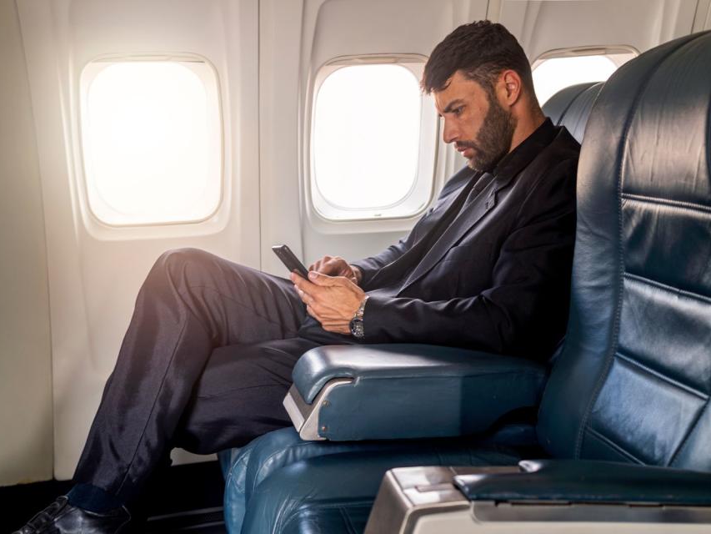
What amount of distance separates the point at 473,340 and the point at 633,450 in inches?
20.4

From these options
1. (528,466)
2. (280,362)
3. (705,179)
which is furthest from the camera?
(280,362)

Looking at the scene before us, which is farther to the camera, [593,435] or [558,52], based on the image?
[558,52]

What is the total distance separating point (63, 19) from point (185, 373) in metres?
1.36

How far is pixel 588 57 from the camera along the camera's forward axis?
3.45 meters

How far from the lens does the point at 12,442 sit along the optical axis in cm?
278

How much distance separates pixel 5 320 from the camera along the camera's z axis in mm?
2645

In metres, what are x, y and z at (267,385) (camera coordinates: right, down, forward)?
(-0.25, 0.33, 1.99)

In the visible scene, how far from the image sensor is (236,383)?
199 centimetres

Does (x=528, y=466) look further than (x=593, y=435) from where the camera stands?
No

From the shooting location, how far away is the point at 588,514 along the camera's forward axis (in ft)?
3.12

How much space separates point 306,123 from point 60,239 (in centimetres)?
106

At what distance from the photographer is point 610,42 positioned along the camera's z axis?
328cm

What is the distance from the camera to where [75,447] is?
289cm

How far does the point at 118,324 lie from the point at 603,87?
2.06m

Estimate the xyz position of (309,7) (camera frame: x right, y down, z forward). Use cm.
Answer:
(-17, -98, 267)

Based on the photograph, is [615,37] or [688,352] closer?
[688,352]

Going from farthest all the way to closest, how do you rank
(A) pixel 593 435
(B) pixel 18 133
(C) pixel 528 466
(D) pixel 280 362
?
(B) pixel 18 133
(D) pixel 280 362
(A) pixel 593 435
(C) pixel 528 466

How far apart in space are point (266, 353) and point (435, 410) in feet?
1.97

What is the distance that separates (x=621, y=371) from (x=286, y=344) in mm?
994

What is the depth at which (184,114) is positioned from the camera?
2.86 meters

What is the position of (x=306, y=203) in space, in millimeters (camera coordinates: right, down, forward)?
(-209, -271, 3009)

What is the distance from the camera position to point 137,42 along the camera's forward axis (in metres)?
2.56
